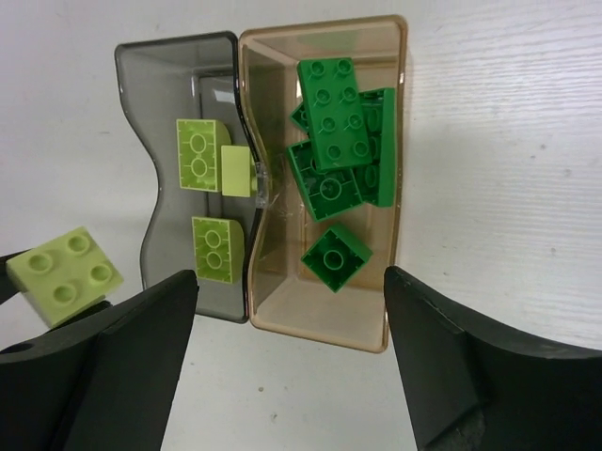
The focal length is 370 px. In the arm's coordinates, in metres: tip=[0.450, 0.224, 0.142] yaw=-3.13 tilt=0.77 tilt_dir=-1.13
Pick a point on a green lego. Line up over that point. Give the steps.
Green lego: at (63, 276)
Going straight down, the gripper lands at: (346, 234)
Error right in the image ≈ -0.089 m
Error up in the image ≈ -0.001 m
Image right, in the arm's axes = (cos(yaw), sin(yaw)) = (cos(-3.13), sin(-3.13)) = (-1.000, -0.012)
Image up, in the arm's axes = (-sin(yaw), cos(yaw)) = (0.012, -1.000)
Move = error right × image right + error up × image up = -0.089 × (-1.000, -0.012) + (-0.001) × (0.012, -1.000) = (0.089, 0.002) m
Target = tip + move = (0.450, 0.224) + (0.089, 0.002) = (0.539, 0.226) m
Length of the move = √(0.089² + 0.002²) = 0.089 m
Already lined up (within 0.02 m)? 0.089 ≥ 0.02, so no
